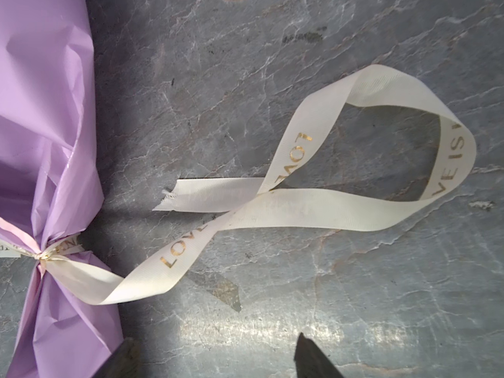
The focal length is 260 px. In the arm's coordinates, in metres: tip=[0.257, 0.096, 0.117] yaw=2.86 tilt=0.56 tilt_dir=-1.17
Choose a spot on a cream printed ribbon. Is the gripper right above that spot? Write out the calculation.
Cream printed ribbon: pixel (256, 206)
Spot straight below the gripper: (266, 273)
Offset right in the image ≈ -0.006 m
Offset up in the image ≈ 0.047 m
Image right, in the arm's axes = (cos(yaw), sin(yaw)) = (cos(2.86), sin(2.86)) = (-0.961, 0.278)
Image up, in the arm's axes = (-sin(yaw), cos(yaw)) = (-0.278, -0.961)
Move = offset right × image right + offset up × image up = -0.006 × (-0.961, 0.278) + 0.047 × (-0.278, -0.961) = (-0.007, -0.047) m
Target = tip + move = (0.257, 0.096) + (-0.007, -0.047) = (0.250, 0.049) m
Length of the move = √((-0.007)² + (-0.047)²) = 0.048 m
Lined up (within 0.02 m)? 0.048 ≥ 0.02, so no
